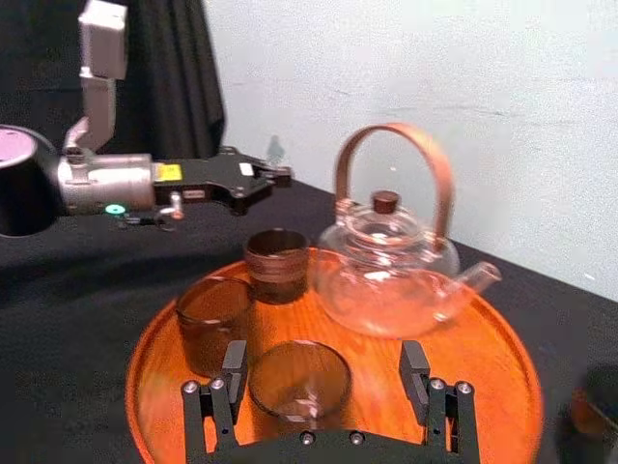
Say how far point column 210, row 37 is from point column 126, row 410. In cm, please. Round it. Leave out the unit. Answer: 96
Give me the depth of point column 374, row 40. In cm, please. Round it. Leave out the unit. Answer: 58
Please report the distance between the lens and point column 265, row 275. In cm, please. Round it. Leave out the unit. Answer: 40
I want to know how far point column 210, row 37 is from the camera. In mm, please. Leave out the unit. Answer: 984
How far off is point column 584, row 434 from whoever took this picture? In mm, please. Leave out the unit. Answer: 232
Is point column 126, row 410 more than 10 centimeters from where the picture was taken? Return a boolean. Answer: true
